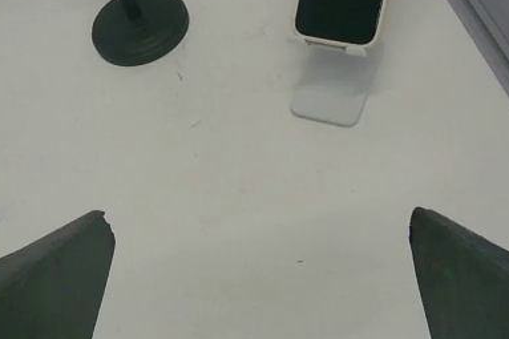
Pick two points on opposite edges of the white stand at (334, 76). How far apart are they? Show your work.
Physical span ≈ 6.9 cm
Opposite edges: (304, 68), (370, 87)
Span in pixels = √((370 − 304)² + (87 − 68)²) = 69 px
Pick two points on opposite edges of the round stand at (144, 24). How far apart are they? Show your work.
Physical span ≈ 10.9 cm
Opposite edges: (96, 49), (184, 5)
Span in pixels = √((184 − 96)² + (49 − 5)²) = 98 px
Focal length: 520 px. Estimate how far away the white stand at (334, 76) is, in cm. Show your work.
Distance from the camera = focal length × physical span ÷ span in pixels = 520 × 6.9 ÷ 69 = 52.0 cm
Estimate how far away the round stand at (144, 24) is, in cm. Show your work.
Distance from the camera = focal length × physical span ÷ span in pixels = 520 × 10.9 ÷ 98 = 57.8 cm
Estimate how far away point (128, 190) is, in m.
0.480
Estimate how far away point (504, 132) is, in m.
0.445
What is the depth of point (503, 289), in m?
0.091
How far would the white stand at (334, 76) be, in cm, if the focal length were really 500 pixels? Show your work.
Distance from the camera = focal length × physical span ÷ span in pixels = 500 × 6.9 ÷ 69 = 50.0 cm
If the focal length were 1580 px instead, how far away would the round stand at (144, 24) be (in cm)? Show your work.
Distance from the camera = focal length × physical span ÷ span in pixels = 1580 × 10.9 ÷ 98 = 175.7 cm
